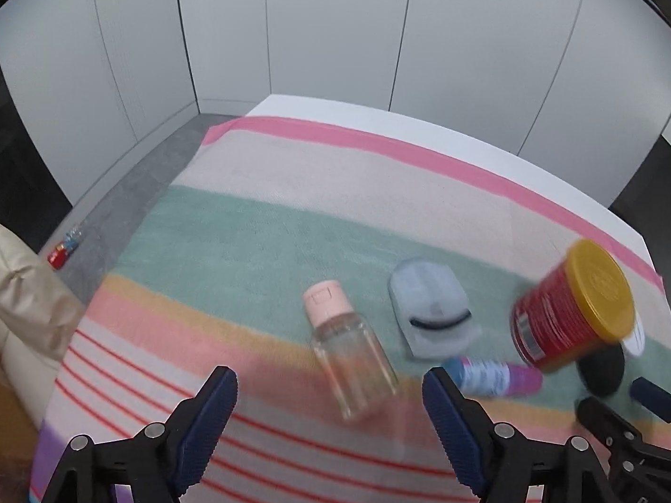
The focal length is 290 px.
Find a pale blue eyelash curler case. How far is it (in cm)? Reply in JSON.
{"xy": [428, 313], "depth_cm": 13.3}
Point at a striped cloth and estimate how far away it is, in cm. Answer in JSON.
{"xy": [256, 259], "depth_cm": 16.1}
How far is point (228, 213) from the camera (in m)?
0.18
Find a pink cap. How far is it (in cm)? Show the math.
Pixel: (327, 303)
Endpoints: (305, 310), (343, 293)
Size in pixels = √((343 − 305)² + (310 − 293)²) = 42 px
Physical size ≈ 1.9 cm
Distance from the camera = focal length × physical size ÷ size in pixels = 290 × 1.9 ÷ 42 = 13.1 cm
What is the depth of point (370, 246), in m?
0.17
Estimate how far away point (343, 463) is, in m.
0.11
